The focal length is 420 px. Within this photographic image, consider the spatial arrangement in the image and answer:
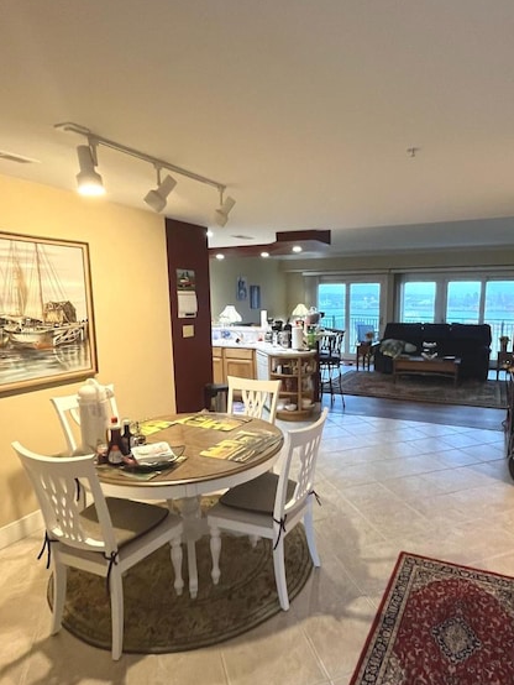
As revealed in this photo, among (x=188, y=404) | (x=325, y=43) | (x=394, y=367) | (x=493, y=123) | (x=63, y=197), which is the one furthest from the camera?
(x=394, y=367)

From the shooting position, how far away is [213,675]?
171 centimetres

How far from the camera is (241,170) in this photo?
2624mm

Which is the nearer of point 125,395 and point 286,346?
point 125,395

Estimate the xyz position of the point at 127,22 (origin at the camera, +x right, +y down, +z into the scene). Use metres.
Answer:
(-0.33, -0.85, 1.27)

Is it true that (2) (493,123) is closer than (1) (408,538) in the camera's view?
Yes

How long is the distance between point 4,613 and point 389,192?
344cm

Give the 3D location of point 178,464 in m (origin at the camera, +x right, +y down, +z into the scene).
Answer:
(-0.37, 0.60, 2.09)

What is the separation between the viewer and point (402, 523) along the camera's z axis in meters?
2.75

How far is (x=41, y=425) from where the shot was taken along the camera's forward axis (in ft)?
9.88

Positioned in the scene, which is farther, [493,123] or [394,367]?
[394,367]

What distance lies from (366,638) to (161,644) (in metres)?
0.94

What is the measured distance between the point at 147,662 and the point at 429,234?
6569 millimetres

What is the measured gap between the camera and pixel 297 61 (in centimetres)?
142

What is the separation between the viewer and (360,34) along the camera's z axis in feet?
4.09

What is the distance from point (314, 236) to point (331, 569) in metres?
4.21

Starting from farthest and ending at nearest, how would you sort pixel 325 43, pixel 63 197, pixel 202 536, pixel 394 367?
pixel 394 367 > pixel 63 197 > pixel 202 536 > pixel 325 43

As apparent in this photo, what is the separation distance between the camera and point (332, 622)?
1932 millimetres

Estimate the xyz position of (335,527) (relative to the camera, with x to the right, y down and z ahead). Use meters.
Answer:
(0.55, 1.28, 2.77)

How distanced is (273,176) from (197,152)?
23.5 inches

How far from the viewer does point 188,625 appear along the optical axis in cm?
199

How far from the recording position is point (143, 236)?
3.84 meters

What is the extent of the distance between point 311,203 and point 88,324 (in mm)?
1986
